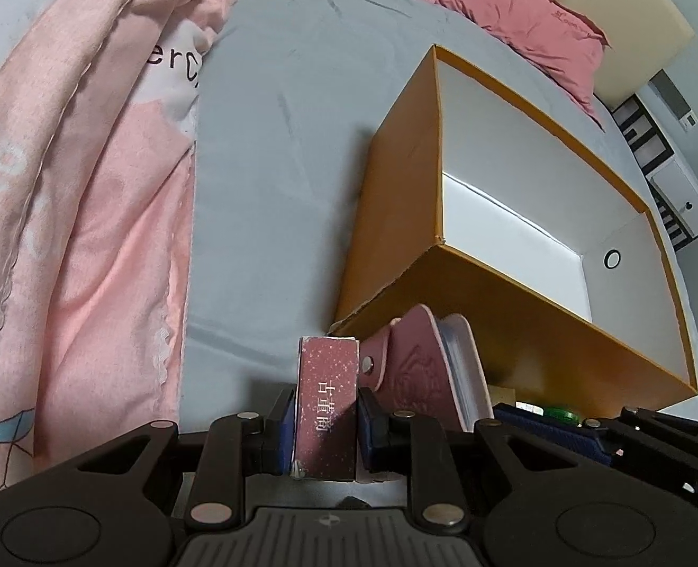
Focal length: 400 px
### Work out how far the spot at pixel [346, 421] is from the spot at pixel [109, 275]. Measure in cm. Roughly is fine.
13 cm

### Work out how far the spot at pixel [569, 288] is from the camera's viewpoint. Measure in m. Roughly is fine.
Depth: 0.37 m.

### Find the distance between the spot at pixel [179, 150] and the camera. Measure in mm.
It's roughly 208 mm from the lens.

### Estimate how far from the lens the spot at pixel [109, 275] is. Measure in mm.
That's 168 mm.

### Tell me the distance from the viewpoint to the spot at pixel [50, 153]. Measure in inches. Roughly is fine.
It's about 4 in away.

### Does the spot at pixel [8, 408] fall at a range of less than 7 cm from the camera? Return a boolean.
False

